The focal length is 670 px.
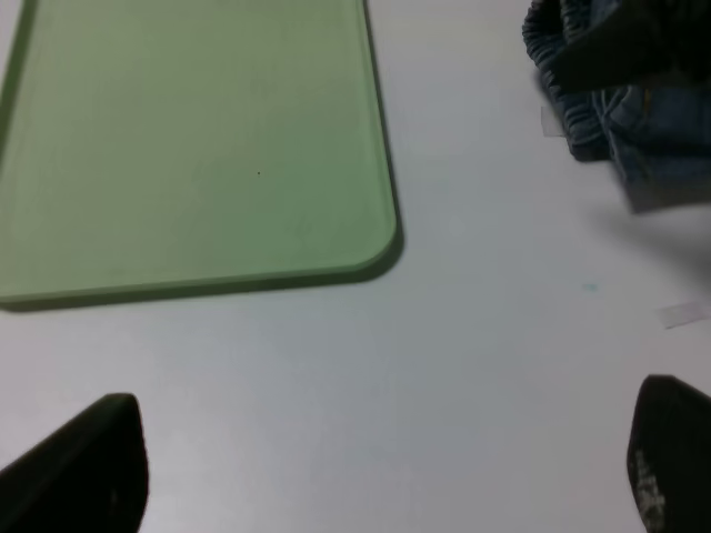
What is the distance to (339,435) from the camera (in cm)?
34.7

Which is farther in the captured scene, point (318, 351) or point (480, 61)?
point (480, 61)

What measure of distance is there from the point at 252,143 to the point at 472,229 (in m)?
0.154

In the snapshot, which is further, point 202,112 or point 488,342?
point 202,112

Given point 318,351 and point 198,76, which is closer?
point 318,351

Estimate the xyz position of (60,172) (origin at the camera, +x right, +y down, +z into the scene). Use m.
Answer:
(-0.187, -0.058, 0.429)

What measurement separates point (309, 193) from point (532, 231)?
14.0cm

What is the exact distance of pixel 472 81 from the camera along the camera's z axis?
48.2cm

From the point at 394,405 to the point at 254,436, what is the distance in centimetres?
7.4

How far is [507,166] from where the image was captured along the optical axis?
442mm

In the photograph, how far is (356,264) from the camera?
39.5 centimetres

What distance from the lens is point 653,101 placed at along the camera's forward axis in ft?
1.294

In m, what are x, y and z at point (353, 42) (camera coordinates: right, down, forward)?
(-0.003, -0.164, 0.498)

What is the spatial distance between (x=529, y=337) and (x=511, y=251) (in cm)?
5.7

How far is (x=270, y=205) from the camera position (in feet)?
1.377

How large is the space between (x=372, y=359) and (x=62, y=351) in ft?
0.553

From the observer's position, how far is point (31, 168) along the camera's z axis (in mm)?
430

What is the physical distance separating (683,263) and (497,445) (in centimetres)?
16.4

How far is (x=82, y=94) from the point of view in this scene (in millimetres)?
464

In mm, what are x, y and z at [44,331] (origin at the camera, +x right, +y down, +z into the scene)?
(-173, 36, 377)

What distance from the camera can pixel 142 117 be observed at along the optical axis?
1.493 feet
